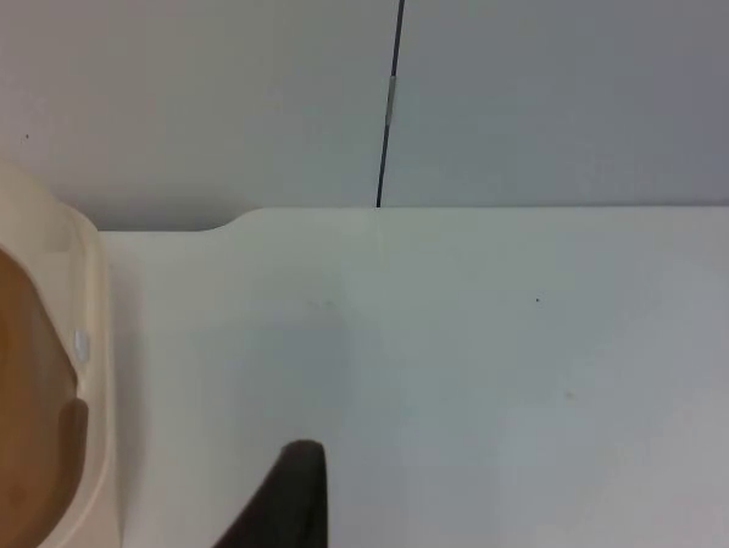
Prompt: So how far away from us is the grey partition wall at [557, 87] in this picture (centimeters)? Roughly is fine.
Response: 60 centimeters

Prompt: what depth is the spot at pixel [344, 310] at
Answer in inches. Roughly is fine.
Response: 24 inches

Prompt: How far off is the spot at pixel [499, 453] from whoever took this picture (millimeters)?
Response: 530 millimeters

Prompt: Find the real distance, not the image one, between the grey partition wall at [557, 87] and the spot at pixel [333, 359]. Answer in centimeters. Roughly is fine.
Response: 28 centimeters

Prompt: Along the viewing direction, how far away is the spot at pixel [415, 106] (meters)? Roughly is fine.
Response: 0.60 meters

